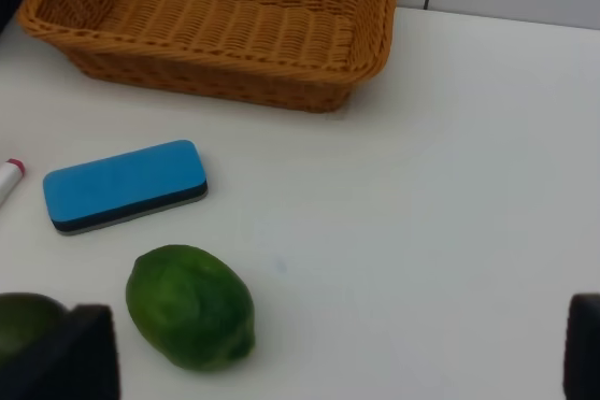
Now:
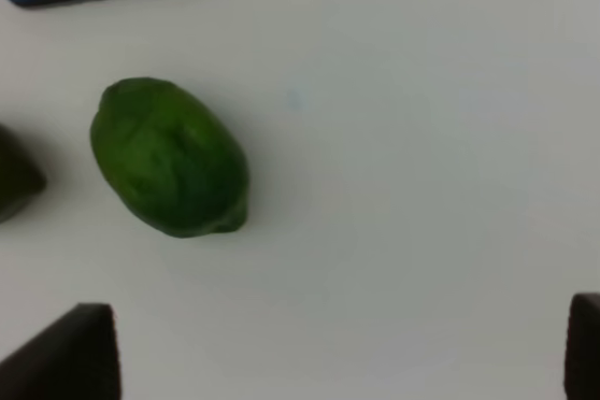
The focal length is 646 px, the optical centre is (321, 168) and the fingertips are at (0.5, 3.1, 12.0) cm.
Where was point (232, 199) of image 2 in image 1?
[243, 314]
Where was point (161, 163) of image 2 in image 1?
[186, 288]
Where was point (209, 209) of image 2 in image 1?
[224, 323]
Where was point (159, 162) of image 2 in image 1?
[184, 288]
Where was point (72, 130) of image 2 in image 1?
[109, 299]
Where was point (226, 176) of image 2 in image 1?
[236, 295]
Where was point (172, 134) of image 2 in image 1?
[191, 269]
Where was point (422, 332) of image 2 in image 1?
out of view
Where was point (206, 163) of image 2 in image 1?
[220, 286]
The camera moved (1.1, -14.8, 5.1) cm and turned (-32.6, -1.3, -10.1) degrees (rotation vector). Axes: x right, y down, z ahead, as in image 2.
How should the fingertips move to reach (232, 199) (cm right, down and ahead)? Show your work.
In image 1: (243, 314)
Lens distortion: small
Without the rotation = (243, 314) rotated by (32.6, 1.3, 10.1) degrees = (264, -79)
Shift in y = -79 - 199 = -278 px
Pixels from centre = -79 - 168 = -247 px
Depth = (focal length * move down - pixels from centre * move ahead) / shift = (646 * (-14.8) - (-247) * 5.1) / (-278) = (-9560.8 - (-1259.7)) / (-278) = -8301.1 / (-278) = 29.9 cm
Right of the camera = (x - centre x) * depth / focal length = (232 - 321) * 29.9 / 646 = -4.1 cm
Down from the camera = (y - centre y) * depth / focal length = (199 - 168) * 29.9 / 646 = 1.4 cm
Offset = (right, down, depth) - fingertips = (-4.1, 1.4, 29.9) - (0.5, 3.1, 12.0) = (-4.6, -1.7, 17.9) cm
Between the fingers? no
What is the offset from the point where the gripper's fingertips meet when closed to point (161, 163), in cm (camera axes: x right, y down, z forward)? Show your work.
In image 1: (186, 288)
Lens distortion: small
Without the rotation = (186, 288) rotated by (32.6, 1.3, 10.1) degrees = (207, -119)
Shift in y = -119 - 163 = -282 px
Pixels from centre = -119 - 168 = -287 px
Depth = (focal length * move down - pixels from centre * move ahead) / shift = (646 * (-14.8) - (-287) * 5.1) / (-282) = (-9560.8 - (-1463.7)) / (-282) = -8097.1 / (-282) = 28.7 cm
Right of the camera = (x - centre x) * depth / focal length = (161 - 321) * 28.7 / 646 = -7.1 cm
Down from the camera = (y - centre y) * depth / focal length = (163 - 168) * 28.7 / 646 = -0.2 cm
Offset = (right, down, depth) - fingertips = (-7.1, -0.2, 28.7) - (0.5, 3.1, 12.0) = (-7.6, -3.3, 16.7) cm
Between the fingers? no
